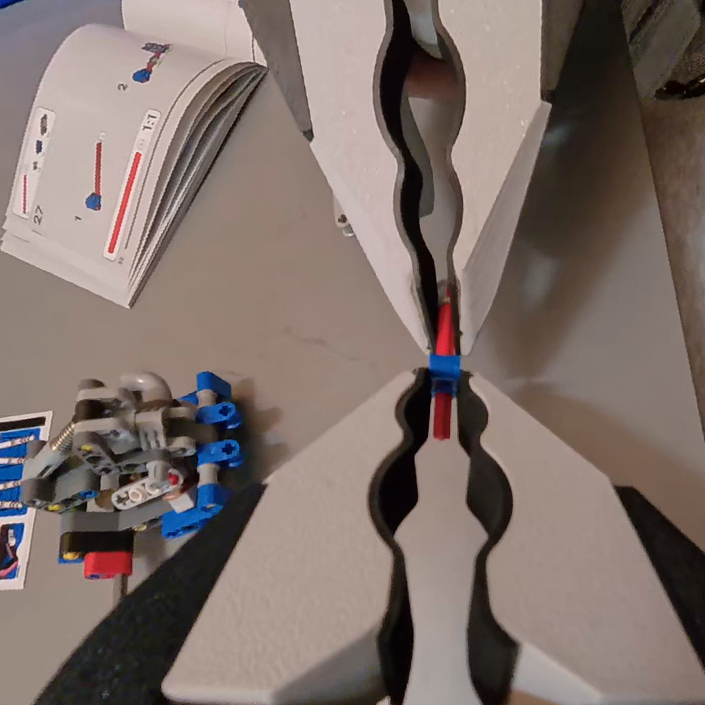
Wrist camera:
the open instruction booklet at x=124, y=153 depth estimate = 300 mm.
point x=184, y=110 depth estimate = 286 mm.
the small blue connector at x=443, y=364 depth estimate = 142 mm.
